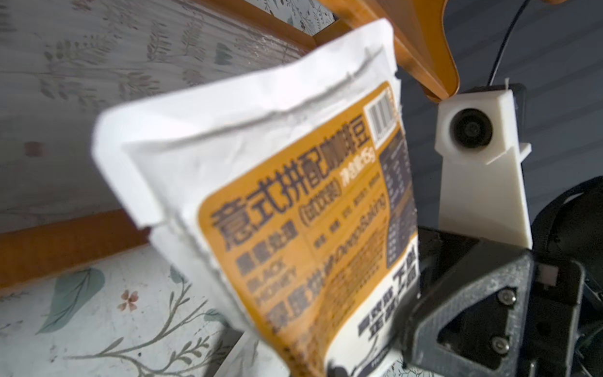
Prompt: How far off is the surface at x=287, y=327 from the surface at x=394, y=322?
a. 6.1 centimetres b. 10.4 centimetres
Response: a. 6.1 centimetres

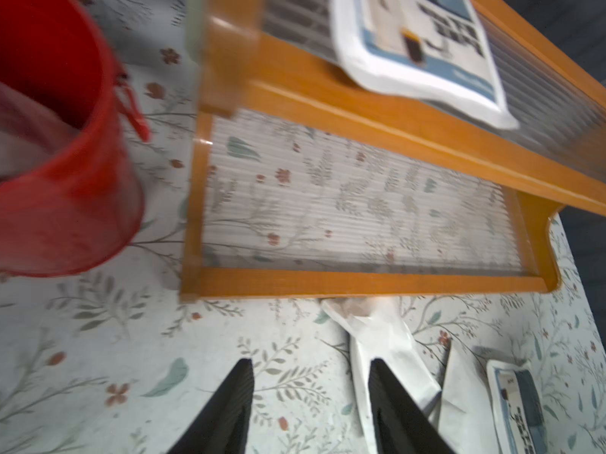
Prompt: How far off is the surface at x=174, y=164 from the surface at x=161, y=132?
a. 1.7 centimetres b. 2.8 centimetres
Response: b. 2.8 centimetres

